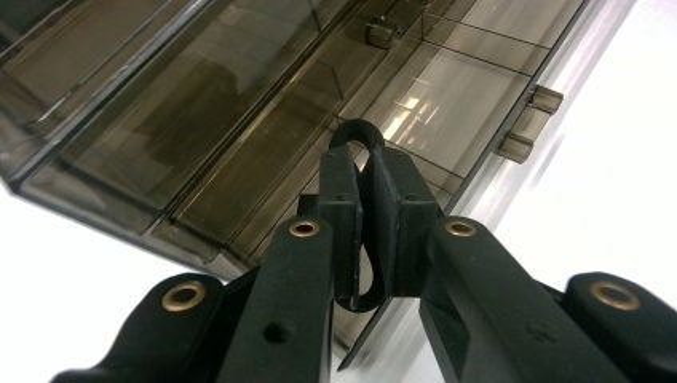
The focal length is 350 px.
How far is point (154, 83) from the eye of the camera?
0.077 m

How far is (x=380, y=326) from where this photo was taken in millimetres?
132

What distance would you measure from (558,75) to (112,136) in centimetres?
18.0

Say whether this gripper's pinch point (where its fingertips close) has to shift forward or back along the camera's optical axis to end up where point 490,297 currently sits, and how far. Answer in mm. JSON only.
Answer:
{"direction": "back", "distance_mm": 58}

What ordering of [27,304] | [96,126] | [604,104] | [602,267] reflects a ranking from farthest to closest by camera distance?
[27,304]
[604,104]
[602,267]
[96,126]

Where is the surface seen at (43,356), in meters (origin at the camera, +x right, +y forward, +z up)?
(-0.137, 0.160, -0.078)

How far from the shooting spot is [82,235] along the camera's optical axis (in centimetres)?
18.8

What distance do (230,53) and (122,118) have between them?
32 millimetres

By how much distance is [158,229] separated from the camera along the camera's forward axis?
0.310 ft

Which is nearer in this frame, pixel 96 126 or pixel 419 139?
pixel 96 126

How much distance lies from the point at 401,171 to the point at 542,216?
80 mm

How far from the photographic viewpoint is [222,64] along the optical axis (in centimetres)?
8.9

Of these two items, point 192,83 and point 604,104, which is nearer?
point 192,83

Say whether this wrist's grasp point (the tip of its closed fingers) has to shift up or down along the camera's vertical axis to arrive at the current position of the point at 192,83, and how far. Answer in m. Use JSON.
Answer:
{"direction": "up", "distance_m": 0.033}

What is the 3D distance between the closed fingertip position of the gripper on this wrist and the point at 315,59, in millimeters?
54

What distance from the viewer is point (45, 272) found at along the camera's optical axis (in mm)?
182

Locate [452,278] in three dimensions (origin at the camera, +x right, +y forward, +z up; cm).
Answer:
(2.1, 6.1, -1.6)

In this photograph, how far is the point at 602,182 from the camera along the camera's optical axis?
0.443 ft

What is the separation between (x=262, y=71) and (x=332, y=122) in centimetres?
4.9

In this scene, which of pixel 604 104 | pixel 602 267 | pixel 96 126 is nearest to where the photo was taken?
pixel 96 126

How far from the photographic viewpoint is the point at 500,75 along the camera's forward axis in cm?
16.6

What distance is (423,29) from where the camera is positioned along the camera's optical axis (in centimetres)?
18.0

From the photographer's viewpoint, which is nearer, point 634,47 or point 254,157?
point 254,157

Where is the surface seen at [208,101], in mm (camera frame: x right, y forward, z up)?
(-34, 91, 24)

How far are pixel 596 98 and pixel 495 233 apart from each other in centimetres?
7.9

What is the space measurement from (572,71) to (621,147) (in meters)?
0.044

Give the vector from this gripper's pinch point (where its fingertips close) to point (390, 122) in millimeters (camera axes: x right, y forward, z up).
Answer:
(15, 56, 40)
